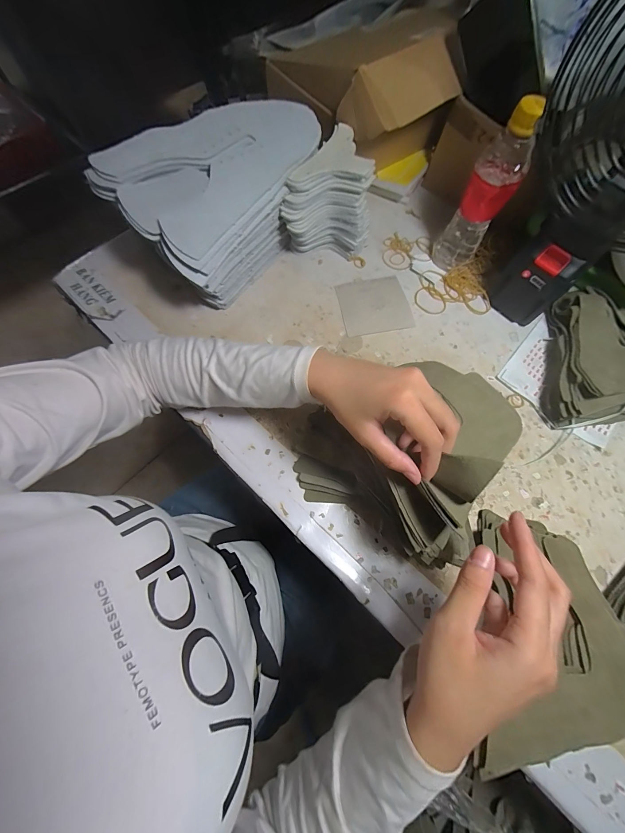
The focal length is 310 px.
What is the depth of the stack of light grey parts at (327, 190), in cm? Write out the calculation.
Endpoints: (341, 123), (341, 256)
True span ≈ 18.5 cm
Apparent span = 256 - 123 = 133 px
Distance = focal length · true span / apparent span = 310 · 18.5 / 133 = 43.1 cm
